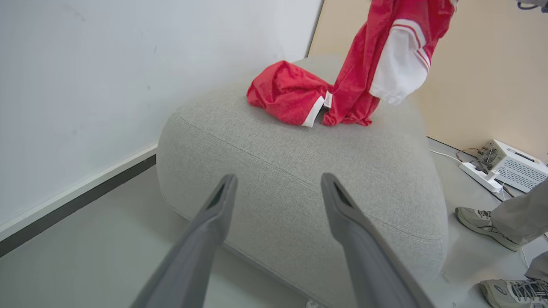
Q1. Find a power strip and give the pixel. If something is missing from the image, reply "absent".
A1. (479, 174)

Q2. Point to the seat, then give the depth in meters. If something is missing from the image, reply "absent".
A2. (299, 180), 0.324 m

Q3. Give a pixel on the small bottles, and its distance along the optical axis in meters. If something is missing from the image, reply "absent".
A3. absent

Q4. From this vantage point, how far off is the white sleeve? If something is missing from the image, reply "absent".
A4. 0.324 m.

